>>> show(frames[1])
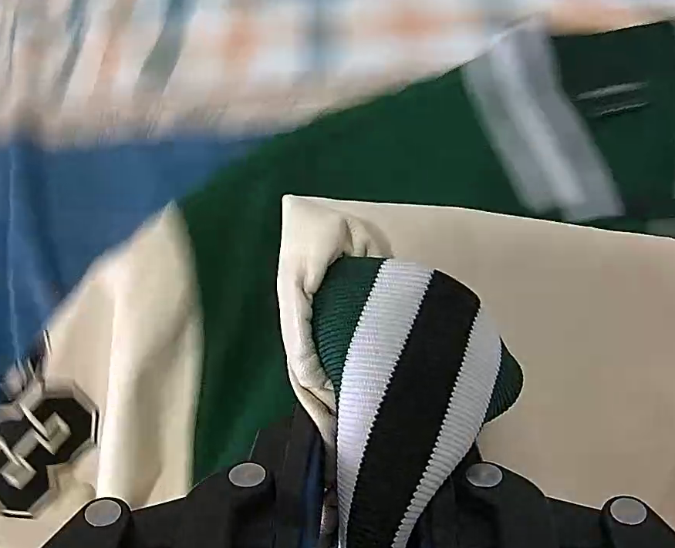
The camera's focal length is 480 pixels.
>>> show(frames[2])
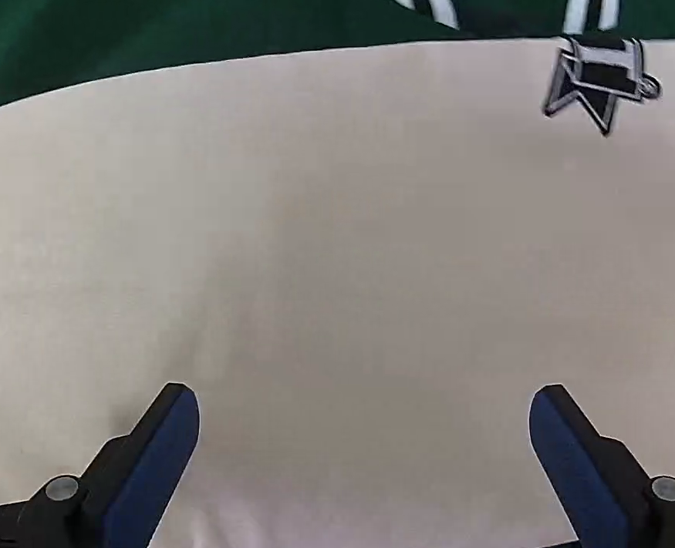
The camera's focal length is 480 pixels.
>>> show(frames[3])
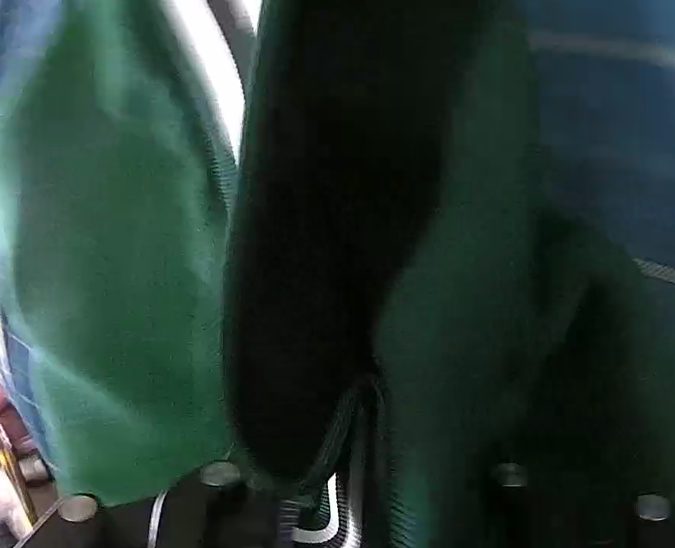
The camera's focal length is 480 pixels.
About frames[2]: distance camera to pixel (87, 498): 3 inches.
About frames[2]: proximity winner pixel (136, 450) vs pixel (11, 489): Pixel (136, 450).
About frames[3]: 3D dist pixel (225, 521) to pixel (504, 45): 4 inches.
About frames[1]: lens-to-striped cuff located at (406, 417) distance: 3 inches.
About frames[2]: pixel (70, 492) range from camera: 3 inches.
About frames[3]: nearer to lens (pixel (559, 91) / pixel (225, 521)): Pixel (225, 521).
